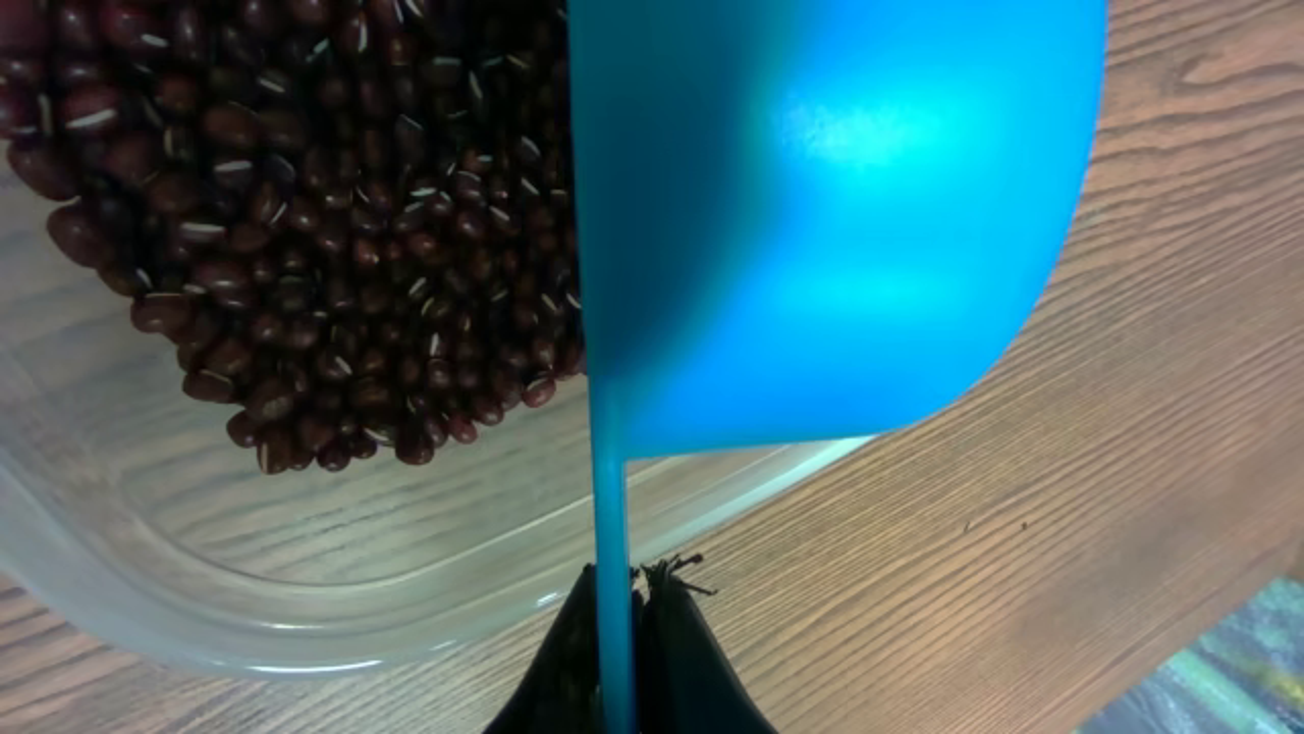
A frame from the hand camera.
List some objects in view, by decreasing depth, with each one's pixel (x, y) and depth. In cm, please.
1. clear plastic container: [129, 508]; 14.2 cm
2. dark red bean: [540, 390]; 13.4 cm
3. dark red bean: [412, 445]; 12.5 cm
4. dark red bean: [335, 457]; 11.9 cm
5. dark red bean: [276, 453]; 11.0 cm
6. dark red bean: [245, 433]; 10.9 cm
7. dark red bean: [269, 400]; 10.8 cm
8. dark red bean: [231, 355]; 10.4 cm
9. dark red bean: [202, 386]; 10.4 cm
10. dark red bean: [221, 274]; 10.1 cm
11. dark red bean: [151, 312]; 9.6 cm
12. dark red bean: [229, 125]; 9.4 cm
13. dark red bean: [168, 192]; 9.3 cm
14. dark red bean: [131, 158]; 8.9 cm
15. dark red bean: [76, 229]; 8.8 cm
16. dark red bean: [45, 168]; 8.4 cm

